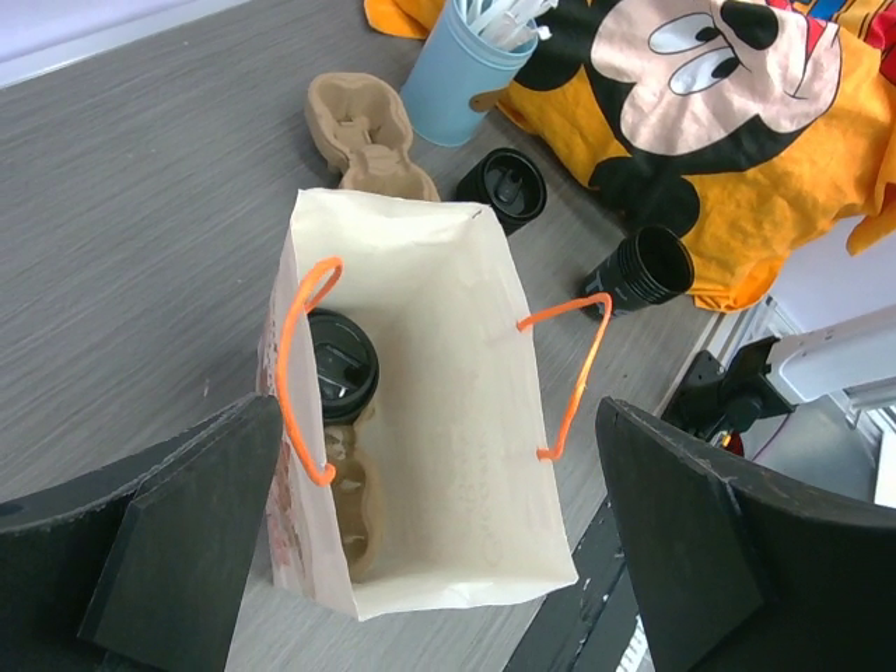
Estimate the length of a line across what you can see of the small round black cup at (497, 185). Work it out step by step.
Real size ≈ 8.6 cm
Endpoints: (476, 164), (531, 218)
Size in pixels = √((531 - 476)² + (218 - 164)²) = 77 px
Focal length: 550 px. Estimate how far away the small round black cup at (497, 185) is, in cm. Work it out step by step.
Depth = focal length × real size / size in pixels = 550 × 8.6 / 77 = 61.4 cm
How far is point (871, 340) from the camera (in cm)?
49.7
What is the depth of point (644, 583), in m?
0.115
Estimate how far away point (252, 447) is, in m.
0.127
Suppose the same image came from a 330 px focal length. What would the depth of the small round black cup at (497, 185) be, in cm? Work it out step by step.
Depth = focal length × real size / size in pixels = 330 × 8.6 / 77 = 36.9 cm
